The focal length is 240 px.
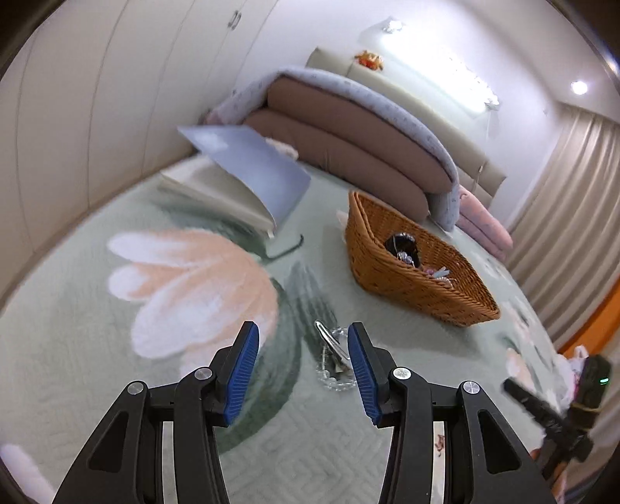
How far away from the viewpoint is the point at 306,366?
6.90 inches

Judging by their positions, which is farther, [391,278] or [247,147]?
[247,147]

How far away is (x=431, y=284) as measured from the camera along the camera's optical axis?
0.237m

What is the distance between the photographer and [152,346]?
131 millimetres

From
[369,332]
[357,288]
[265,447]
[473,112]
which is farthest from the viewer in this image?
[473,112]

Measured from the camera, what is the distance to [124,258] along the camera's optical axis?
0.549 ft

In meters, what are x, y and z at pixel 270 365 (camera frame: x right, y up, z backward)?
(-0.026, -0.073, -0.163)

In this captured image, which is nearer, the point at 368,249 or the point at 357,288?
the point at 368,249

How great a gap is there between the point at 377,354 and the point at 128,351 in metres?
0.150

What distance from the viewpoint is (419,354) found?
23.9cm

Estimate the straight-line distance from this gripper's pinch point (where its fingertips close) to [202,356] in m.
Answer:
0.077

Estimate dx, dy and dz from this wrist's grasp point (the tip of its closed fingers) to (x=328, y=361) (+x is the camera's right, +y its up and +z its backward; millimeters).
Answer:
(19, -44, -56)

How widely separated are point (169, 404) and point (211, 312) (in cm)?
11.6

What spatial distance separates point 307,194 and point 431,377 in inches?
14.30

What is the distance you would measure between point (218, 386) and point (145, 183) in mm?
313

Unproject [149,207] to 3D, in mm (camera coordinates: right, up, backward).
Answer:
(-182, 68, -231)

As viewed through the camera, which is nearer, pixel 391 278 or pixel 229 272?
pixel 229 272

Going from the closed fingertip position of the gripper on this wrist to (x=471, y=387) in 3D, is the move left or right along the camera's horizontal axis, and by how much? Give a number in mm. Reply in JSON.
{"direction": "right", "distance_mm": 57}

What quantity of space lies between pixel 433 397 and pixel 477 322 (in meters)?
0.335

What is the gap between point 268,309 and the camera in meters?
0.201

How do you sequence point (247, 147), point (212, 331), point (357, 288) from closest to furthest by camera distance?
1. point (212, 331)
2. point (357, 288)
3. point (247, 147)

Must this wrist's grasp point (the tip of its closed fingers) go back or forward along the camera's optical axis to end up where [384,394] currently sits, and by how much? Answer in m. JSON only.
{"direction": "back", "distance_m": 0.064}

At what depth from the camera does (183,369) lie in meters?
0.132

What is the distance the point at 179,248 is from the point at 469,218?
149.1 centimetres

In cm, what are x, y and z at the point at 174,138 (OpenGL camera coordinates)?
(-79.5, 77.0, -115.2)

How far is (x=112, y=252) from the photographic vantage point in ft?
0.537

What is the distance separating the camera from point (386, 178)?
0.625 meters
